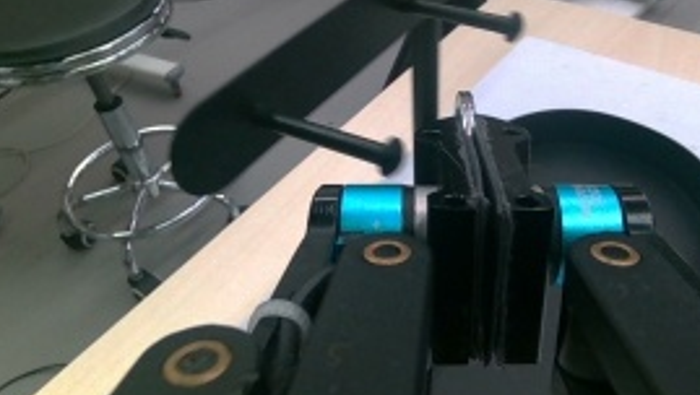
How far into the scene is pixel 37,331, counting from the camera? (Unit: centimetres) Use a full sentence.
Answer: Looking through the camera, pixel 37,331 is about 111.9 centimetres away.
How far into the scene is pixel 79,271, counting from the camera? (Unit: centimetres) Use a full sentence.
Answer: Looking through the camera, pixel 79,271 is about 120.1 centimetres away.
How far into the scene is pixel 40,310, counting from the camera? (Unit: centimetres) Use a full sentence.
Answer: Looking through the camera, pixel 40,310 is about 114.8 centimetres away.
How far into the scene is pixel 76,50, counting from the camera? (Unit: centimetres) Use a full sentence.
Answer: Looking through the camera, pixel 76,50 is about 82.2 centimetres away.
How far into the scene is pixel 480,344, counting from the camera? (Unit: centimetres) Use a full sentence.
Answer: Looking through the camera, pixel 480,344 is about 9.2 centimetres away.
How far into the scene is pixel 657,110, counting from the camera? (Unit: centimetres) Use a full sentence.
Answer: Looking through the camera, pixel 657,110 is about 39.9 centimetres away.
